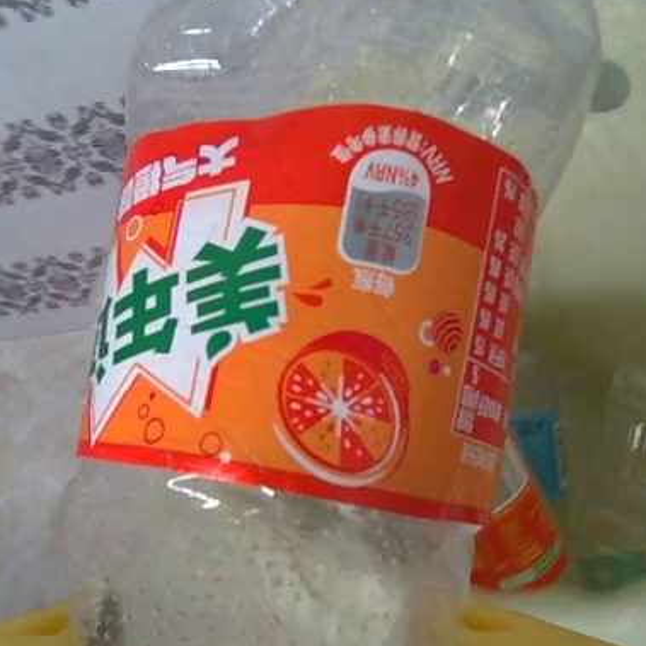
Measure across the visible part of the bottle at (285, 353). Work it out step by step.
Real size ≈ 5.2 cm
Edge pixels: (97, 323), (508, 389)
Size in the image = √((508 - 97)² + (389 - 323)²) = 416 px
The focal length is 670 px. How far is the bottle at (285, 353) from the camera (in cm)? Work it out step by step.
Distance from the camera = focal length · real size / size in the image = 670 · 5.2 / 416 = 8.4 cm
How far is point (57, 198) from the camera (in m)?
0.553
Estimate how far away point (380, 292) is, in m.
0.072
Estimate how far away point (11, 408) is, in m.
0.667
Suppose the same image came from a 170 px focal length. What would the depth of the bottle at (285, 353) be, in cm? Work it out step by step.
Distance from the camera = focal length · real size / size in the image = 170 · 5.2 / 416 = 2.1 cm
